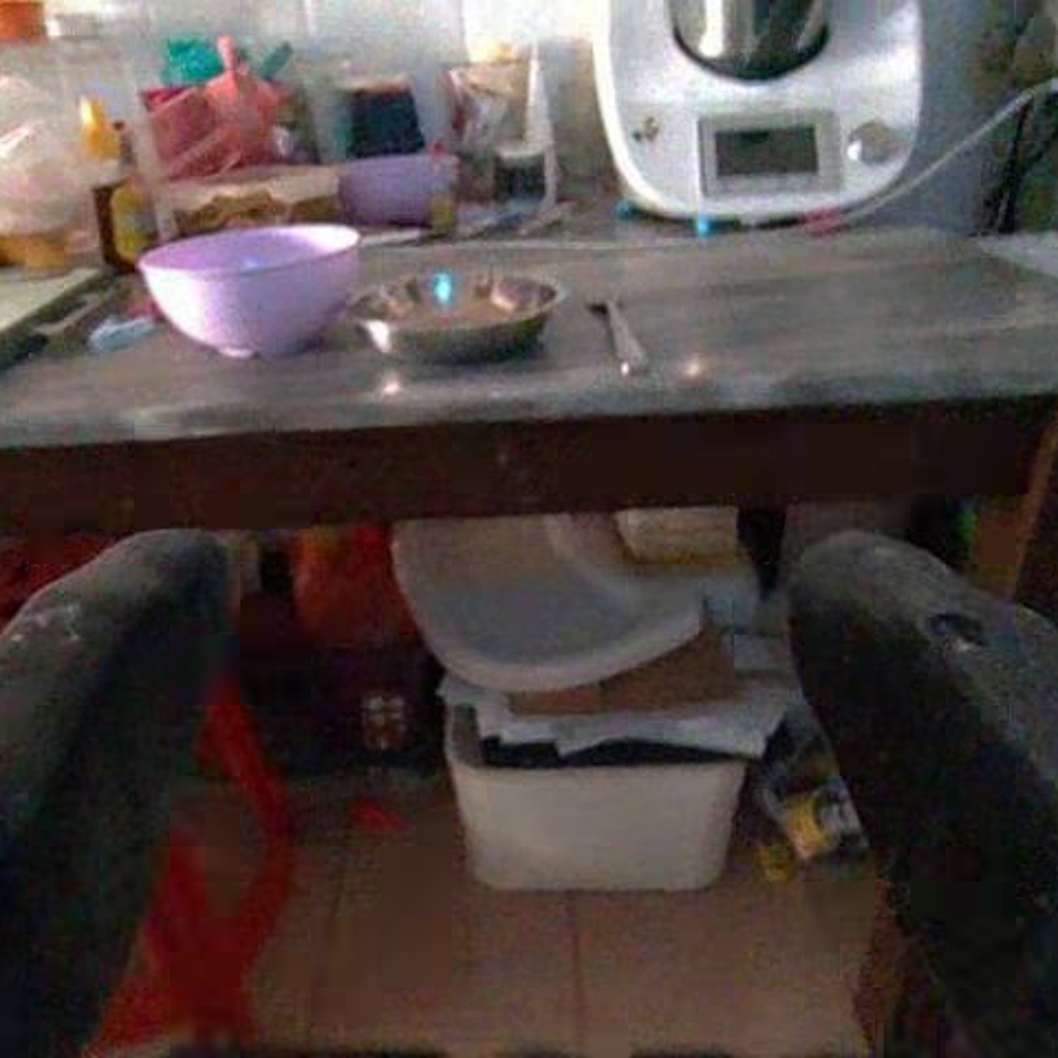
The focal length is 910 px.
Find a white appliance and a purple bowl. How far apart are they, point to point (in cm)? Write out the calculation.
White appliance: pixel (761, 100), depth ≈ 81.4 cm
Purple bowl: pixel (250, 287), depth ≈ 52.2 cm
Offset across the image ≈ 46.9 cm
Depth offset = 81.4 - 52.2 = 29.2 cm
Distance = sqrt(offset across the image^2 + depth offset^2) = sqrt(46.9^2 + 29.2^2) = 55.2 cm
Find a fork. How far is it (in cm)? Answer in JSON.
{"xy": [616, 329], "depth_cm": 56.5}
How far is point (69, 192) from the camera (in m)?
0.789
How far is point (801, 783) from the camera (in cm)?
97.5
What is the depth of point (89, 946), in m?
0.068
